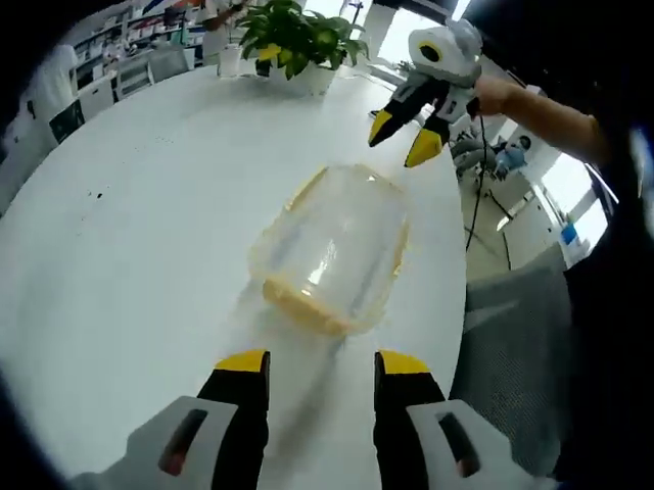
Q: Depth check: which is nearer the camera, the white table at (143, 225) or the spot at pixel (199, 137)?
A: white table at (143, 225)
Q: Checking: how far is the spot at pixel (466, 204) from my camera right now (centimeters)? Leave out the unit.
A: 225.2
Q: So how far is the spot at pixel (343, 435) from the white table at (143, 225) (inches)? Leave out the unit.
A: 13.0
